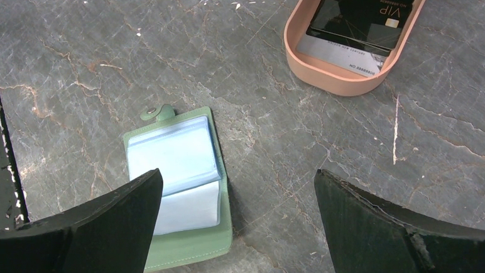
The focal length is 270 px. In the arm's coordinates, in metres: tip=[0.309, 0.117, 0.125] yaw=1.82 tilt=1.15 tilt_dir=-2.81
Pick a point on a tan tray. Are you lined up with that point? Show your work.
Tan tray: pixel (327, 77)
Going straight down, the gripper lands at: (260, 192)
Gap right in the picture: about 0.066 m
Gap up in the picture: about 0.097 m
Picture right, in the arm's axes = (cos(yaw), sin(yaw)) = (cos(1.82), sin(1.82)) = (-0.247, 0.969)
Picture up, in the arm's axes = (-sin(yaw), cos(yaw)) = (-0.969, -0.247)
Move = gap right * picture right + gap up * picture up = 0.066 * (-0.247, 0.969) + 0.097 * (-0.969, -0.247) = (-0.110, 0.040) m
Target = tip + move = (0.309, 0.117) + (-0.110, 0.040) = (0.199, 0.157) m
Length of the move = sqrt((-0.110)^2 + 0.040^2) = 0.117 m
Lined up (within 0.02 m)? 0.117 >= 0.02, so no
